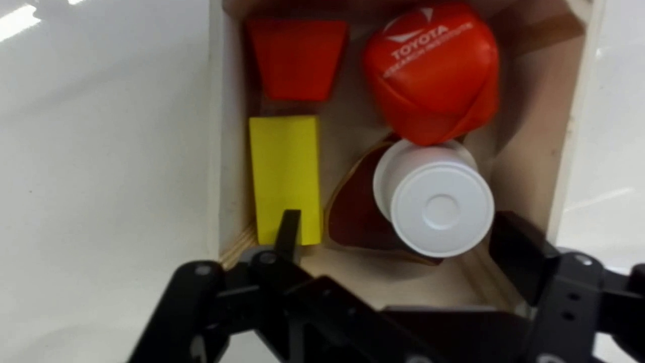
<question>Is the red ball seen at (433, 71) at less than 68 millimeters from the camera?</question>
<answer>no</answer>
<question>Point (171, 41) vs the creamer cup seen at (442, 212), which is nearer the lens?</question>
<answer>the creamer cup seen at (442, 212)</answer>
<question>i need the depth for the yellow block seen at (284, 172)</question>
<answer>163 millimeters</answer>
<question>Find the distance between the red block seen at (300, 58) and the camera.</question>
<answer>149 millimeters</answer>
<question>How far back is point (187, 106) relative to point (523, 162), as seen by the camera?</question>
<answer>43 millimeters</answer>
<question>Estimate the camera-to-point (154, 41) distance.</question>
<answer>195 millimeters</answer>
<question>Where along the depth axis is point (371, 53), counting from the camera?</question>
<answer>142 millimeters</answer>
